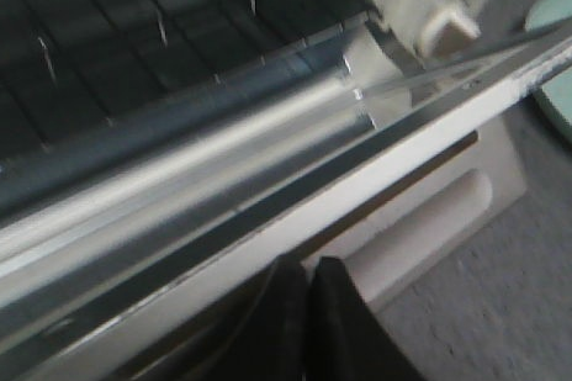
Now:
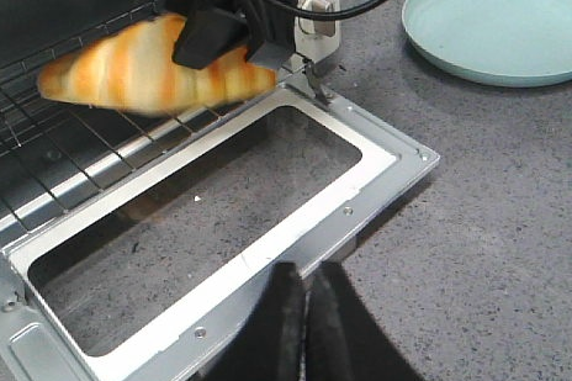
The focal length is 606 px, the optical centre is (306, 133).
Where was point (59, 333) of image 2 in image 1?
out of view
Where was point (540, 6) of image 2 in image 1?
out of view
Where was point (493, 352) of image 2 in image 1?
out of view
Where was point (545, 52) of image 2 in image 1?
out of view
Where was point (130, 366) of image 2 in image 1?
out of view
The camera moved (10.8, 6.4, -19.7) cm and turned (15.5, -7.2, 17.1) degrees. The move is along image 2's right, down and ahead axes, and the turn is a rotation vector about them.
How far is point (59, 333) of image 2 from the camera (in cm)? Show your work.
Same point in image 1: out of view, so can't triangulate
Depth by eye ≈ 33.0 cm
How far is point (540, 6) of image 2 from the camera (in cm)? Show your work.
Same point in image 1: out of view, so can't triangulate
Depth by eye ≈ 60.9 cm
